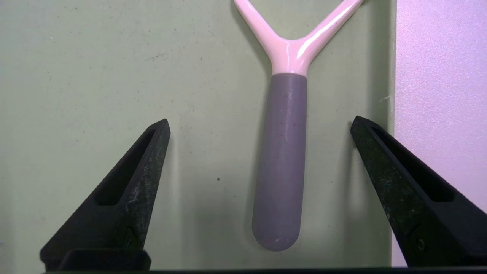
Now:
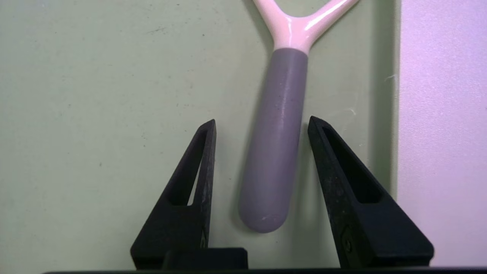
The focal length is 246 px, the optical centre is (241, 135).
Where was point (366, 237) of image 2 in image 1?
on the gripper
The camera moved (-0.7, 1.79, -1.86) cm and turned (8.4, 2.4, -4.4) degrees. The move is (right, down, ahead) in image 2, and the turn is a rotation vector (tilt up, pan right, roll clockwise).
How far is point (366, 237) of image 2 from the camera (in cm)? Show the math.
In image 1: it moves with the camera, so can't triangulate
Depth ≈ 6.8 cm
